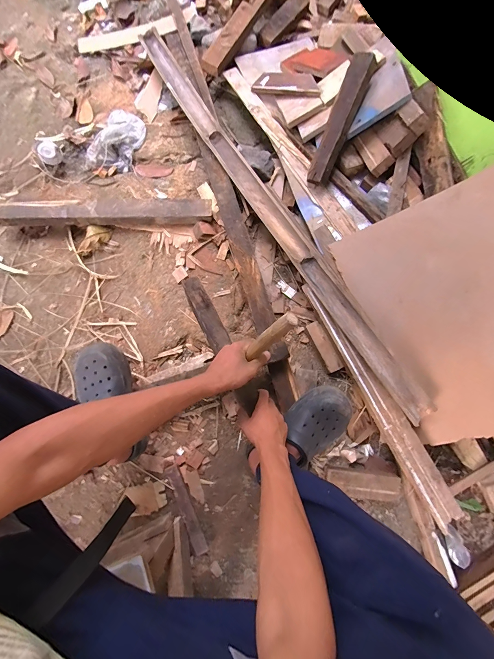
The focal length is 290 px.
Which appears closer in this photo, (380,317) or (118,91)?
(380,317)

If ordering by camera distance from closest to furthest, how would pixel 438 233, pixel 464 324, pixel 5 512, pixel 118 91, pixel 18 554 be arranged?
pixel 5 512, pixel 18 554, pixel 464 324, pixel 438 233, pixel 118 91

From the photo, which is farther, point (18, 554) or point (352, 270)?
point (352, 270)

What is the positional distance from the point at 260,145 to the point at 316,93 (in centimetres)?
22.5

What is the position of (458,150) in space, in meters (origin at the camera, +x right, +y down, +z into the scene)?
(0.548, -0.462, 0.739)

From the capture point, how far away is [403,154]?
772mm

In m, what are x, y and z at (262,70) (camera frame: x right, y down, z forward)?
(0.053, -0.879, 0.971)

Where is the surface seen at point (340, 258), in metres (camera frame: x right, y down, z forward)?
(0.262, -0.198, 0.801)

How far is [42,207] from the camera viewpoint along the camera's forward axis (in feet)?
2.71

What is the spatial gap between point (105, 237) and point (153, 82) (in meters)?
0.66

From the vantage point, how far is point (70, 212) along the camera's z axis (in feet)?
2.76

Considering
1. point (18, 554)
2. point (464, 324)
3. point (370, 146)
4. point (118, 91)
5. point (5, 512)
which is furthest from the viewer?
point (118, 91)

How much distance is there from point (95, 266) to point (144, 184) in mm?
326

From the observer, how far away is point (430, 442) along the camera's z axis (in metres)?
0.68

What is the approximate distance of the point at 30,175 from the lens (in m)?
0.96

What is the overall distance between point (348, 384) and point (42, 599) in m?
0.70

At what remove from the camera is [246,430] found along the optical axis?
21.42 inches

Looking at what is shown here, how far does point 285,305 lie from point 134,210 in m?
0.53

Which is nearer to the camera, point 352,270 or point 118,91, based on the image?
point 352,270

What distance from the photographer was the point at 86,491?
2.380 ft

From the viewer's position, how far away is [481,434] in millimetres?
626

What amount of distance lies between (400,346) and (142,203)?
0.82 metres

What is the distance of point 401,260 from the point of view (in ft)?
2.43
